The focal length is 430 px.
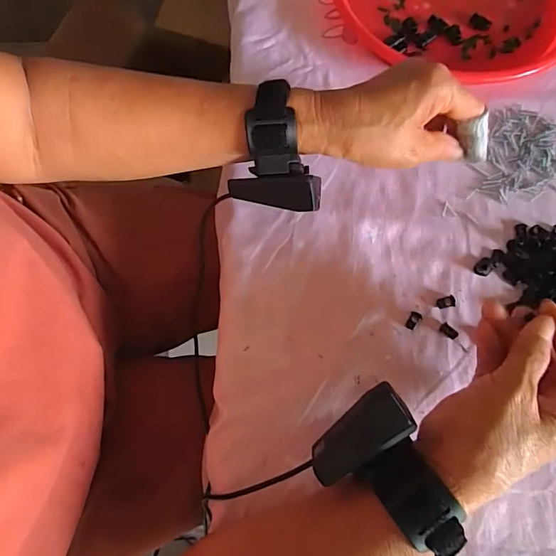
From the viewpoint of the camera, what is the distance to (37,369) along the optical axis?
0.280 meters

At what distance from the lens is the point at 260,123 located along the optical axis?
296 mm

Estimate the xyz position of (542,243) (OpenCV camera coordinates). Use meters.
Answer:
(0.220, -0.029, 0.356)

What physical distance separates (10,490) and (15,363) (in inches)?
3.02

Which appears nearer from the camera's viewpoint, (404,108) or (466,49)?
(404,108)

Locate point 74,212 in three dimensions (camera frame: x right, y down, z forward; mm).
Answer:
(-206, -66, 433)

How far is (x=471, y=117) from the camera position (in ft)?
1.028

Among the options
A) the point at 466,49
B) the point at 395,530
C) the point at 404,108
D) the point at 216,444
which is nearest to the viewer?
the point at 395,530

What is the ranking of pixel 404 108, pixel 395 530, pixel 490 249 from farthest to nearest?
pixel 490 249 > pixel 404 108 > pixel 395 530

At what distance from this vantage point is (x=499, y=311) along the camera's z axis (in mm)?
283

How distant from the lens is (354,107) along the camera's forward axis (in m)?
0.293

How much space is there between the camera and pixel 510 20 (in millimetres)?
433

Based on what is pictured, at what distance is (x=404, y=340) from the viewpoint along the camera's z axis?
341mm

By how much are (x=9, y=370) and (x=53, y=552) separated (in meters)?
0.113

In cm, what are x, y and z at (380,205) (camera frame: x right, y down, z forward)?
(9.0, -6.4, 37.6)

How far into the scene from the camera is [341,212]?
14.75 inches

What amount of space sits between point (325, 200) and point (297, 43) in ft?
0.595

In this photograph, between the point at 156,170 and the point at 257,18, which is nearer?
the point at 156,170

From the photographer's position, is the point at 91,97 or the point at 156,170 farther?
the point at 156,170

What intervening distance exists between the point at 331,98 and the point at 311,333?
0.575 feet

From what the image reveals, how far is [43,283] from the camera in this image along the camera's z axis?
31.1 cm

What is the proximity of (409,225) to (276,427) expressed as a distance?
0.200 m

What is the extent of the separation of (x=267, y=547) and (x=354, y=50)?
436 mm
